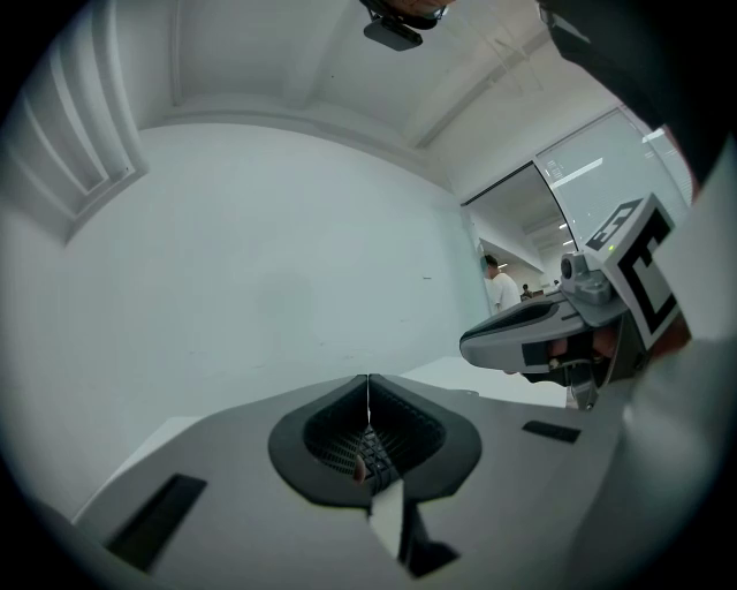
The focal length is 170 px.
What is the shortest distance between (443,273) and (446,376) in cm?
87.2

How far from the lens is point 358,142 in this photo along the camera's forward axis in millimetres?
1608

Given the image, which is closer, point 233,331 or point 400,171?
point 233,331

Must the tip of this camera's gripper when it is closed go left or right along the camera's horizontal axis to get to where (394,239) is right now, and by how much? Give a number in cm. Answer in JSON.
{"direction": "right", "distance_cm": 16.7}

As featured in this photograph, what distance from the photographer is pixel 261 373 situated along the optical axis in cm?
61.1

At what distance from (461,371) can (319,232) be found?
0.962 metres

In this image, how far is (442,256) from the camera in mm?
1357

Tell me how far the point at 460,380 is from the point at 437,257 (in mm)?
975

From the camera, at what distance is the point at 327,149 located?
1039 mm

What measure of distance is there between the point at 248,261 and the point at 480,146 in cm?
278.0

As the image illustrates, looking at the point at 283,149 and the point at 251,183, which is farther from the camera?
the point at 283,149

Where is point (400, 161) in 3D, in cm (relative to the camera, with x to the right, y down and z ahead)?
(40.4, -165.1, 187.3)

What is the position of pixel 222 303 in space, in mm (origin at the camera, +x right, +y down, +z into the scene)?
(-597, 45, 593)

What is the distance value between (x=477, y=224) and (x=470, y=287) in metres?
1.537

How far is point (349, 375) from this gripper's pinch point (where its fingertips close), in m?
0.767

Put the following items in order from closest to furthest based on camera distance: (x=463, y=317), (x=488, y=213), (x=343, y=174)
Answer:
(x=343, y=174)
(x=463, y=317)
(x=488, y=213)

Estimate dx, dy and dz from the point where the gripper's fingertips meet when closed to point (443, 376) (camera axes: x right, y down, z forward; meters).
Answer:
(0.311, 0.300, 0.548)

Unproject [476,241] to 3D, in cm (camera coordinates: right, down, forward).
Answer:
(122.7, -58.3, 175.1)

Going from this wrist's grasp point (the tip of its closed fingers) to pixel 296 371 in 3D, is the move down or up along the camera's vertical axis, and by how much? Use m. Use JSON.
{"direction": "down", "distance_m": 0.287}

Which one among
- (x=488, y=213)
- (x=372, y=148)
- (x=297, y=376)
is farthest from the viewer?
(x=488, y=213)

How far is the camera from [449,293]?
4.256 ft

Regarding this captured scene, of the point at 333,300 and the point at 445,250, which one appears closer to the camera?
the point at 333,300

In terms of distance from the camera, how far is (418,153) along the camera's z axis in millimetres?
2068

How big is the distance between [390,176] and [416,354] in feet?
4.519

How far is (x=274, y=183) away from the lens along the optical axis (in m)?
0.801

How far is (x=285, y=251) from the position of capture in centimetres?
76.7

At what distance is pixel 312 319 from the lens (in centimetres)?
76.5
